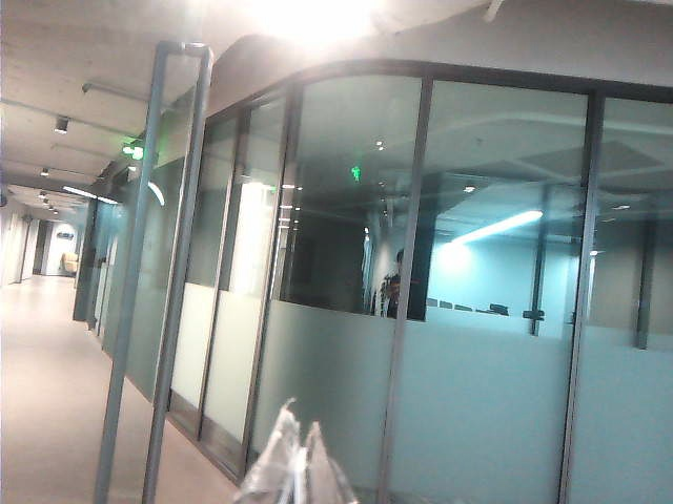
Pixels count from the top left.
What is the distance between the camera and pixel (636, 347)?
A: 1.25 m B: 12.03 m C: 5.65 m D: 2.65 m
D

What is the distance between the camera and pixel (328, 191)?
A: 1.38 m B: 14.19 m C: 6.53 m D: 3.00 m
D

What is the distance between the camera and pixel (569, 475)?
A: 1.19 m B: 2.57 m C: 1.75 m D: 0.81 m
B

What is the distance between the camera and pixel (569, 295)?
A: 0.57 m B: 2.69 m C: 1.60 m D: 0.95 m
B

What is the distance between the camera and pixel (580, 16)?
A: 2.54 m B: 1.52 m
A

